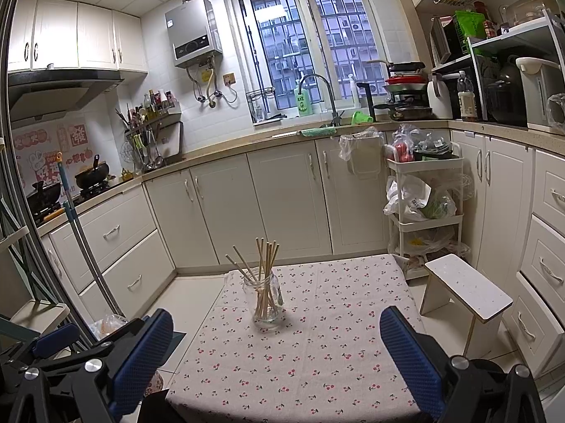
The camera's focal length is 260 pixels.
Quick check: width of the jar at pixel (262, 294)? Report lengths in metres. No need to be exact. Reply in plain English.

The true width of the jar at pixel (262, 294) is 0.08 m.

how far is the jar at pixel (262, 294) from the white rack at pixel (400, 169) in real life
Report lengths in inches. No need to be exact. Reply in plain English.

Measured in 3D, the distance from the white rack at pixel (400, 169) to the jar at pixel (262, 294) is 32 in.

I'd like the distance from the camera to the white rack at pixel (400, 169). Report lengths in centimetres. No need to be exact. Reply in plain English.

The z-distance from the camera to the white rack at pixel (400, 169) is 97 cm.

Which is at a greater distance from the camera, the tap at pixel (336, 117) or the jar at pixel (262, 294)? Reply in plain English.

Between the tap at pixel (336, 117) and the jar at pixel (262, 294), the more distant from the lens is the tap.

